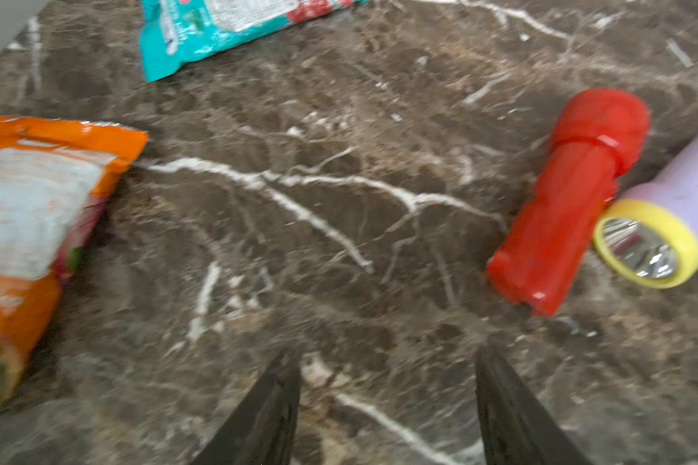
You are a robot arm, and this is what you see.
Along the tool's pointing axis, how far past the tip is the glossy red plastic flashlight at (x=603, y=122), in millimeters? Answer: I'd say 104 millimeters.
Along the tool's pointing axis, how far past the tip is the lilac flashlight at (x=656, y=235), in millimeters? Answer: I'd say 69 millimeters.
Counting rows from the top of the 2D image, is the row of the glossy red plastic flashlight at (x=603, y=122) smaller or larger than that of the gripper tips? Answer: The row number is smaller for the glossy red plastic flashlight at (x=603, y=122).
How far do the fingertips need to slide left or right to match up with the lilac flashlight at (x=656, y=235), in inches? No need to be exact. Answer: 5 inches to the right, approximately.
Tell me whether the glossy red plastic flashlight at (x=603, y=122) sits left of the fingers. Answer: nope
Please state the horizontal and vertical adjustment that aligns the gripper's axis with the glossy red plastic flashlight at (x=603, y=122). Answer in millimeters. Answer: Shift 117 millimeters to the right and 41 millimeters up.
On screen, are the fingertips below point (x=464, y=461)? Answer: Nope.
